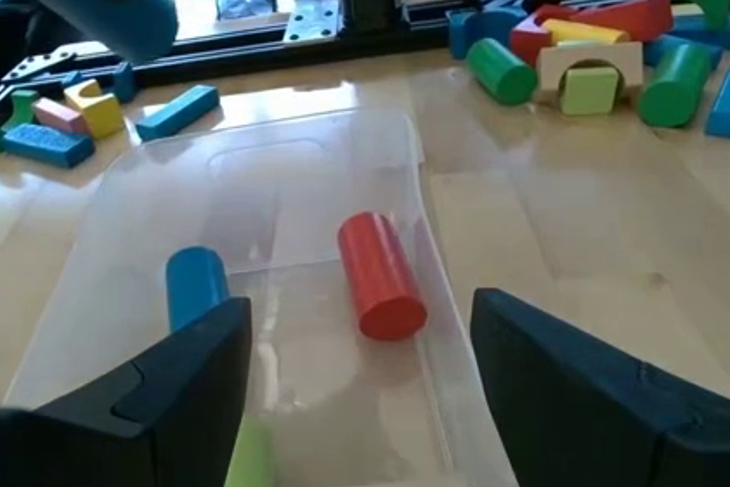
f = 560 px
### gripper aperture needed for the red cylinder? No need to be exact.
roughly 3 cm

